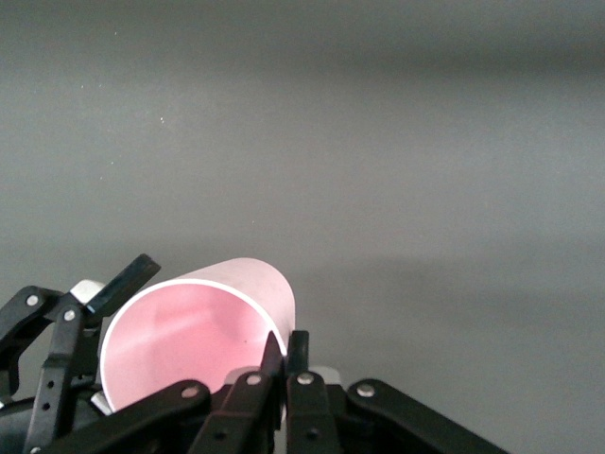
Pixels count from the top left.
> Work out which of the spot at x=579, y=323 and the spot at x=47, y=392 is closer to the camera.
the spot at x=47, y=392
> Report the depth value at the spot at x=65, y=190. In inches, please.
17.9 inches
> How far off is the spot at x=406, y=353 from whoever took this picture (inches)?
18.0 inches
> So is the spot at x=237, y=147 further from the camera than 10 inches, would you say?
yes
